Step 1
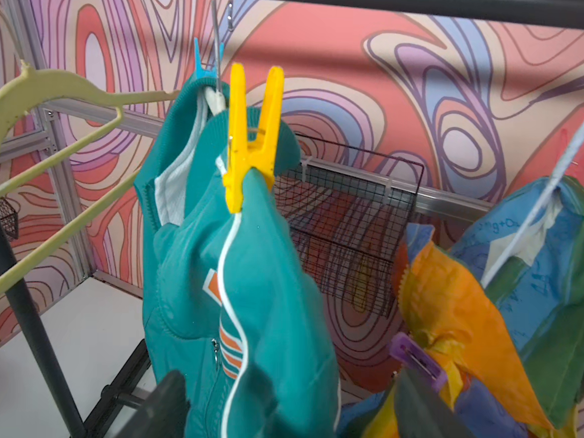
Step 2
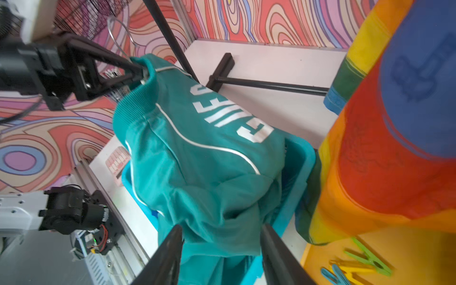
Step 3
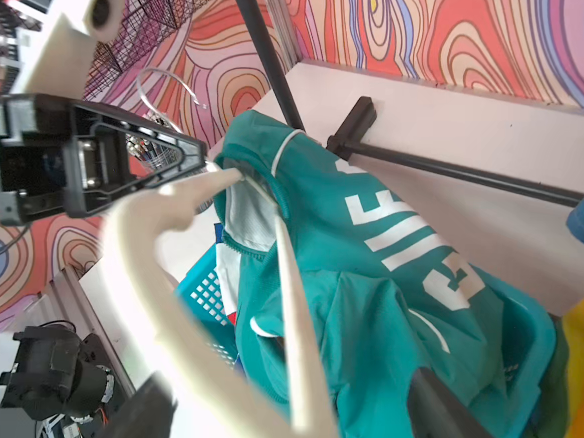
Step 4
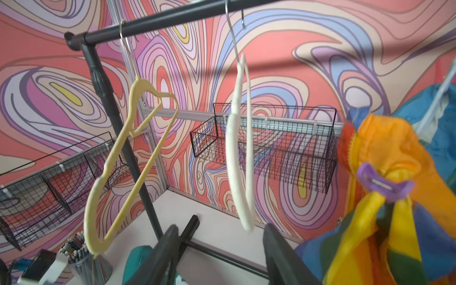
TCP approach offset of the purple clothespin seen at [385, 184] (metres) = 0.03
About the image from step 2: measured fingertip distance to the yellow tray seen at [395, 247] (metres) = 0.33
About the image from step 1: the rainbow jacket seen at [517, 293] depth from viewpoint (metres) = 0.26
